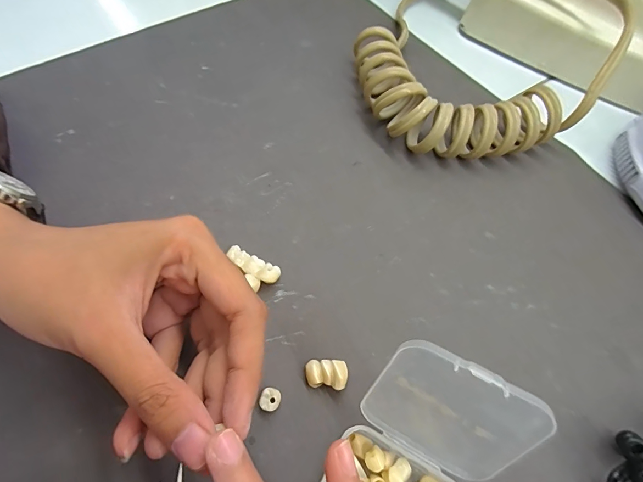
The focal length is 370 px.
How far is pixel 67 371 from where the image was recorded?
174 mm

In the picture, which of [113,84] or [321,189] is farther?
[113,84]

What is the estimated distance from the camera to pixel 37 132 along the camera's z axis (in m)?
0.239

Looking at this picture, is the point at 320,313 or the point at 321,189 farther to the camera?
the point at 321,189

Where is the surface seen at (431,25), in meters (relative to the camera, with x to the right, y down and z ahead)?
(0.098, -0.195, 0.341)

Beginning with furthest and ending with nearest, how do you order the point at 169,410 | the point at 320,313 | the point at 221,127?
the point at 221,127 → the point at 320,313 → the point at 169,410

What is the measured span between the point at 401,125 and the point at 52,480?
26.1 cm

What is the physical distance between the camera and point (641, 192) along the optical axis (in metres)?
0.248

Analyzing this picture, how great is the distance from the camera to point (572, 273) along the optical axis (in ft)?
0.751

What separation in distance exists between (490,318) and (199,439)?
0.164 m

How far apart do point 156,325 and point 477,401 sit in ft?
0.448

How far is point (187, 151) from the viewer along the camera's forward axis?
24.9 cm

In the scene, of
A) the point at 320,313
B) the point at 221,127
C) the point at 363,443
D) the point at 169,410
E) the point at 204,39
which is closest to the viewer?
the point at 169,410

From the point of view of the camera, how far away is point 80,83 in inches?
10.52

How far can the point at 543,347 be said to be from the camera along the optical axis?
0.680ft

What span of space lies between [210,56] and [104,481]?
289 mm

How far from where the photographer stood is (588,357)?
0.207 m

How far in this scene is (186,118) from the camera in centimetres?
26.1

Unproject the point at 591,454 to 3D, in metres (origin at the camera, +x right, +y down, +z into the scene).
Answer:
(0.126, 0.100, 0.184)

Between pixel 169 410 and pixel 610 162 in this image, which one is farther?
pixel 610 162

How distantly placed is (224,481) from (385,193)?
0.184 meters

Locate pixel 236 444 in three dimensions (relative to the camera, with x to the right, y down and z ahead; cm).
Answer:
(-2.8, 6.7, 11.9)
